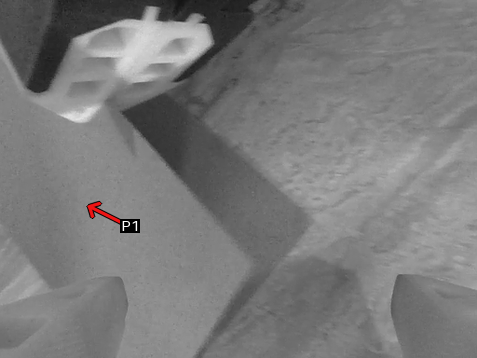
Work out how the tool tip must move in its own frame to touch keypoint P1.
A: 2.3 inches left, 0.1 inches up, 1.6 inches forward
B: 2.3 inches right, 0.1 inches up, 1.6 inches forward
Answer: A
